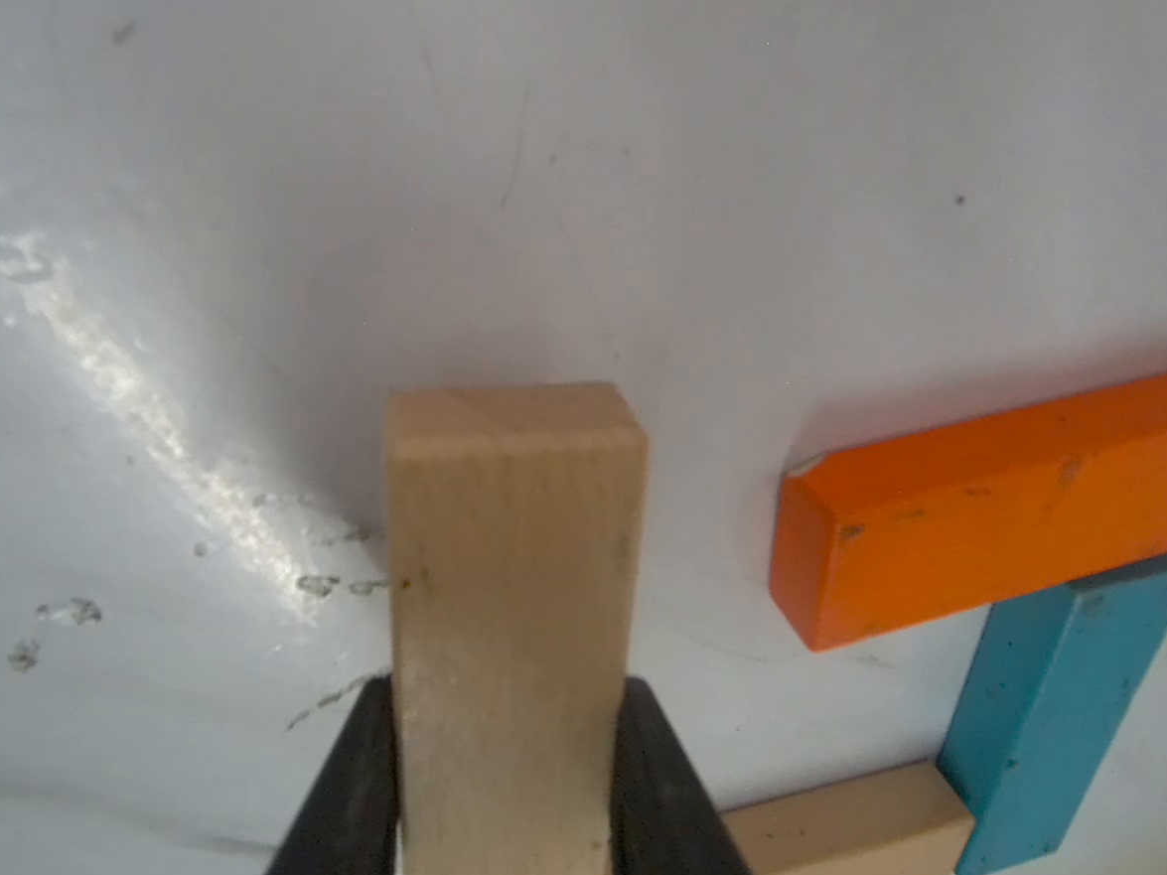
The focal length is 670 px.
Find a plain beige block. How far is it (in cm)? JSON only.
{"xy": [517, 467], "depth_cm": 6.9}
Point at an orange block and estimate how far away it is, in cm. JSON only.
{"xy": [961, 516], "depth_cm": 10.7}
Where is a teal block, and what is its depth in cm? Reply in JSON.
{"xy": [1067, 649], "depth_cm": 13.0}
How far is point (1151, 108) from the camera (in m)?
0.100
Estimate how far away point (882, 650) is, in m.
0.141
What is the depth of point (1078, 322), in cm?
11.5
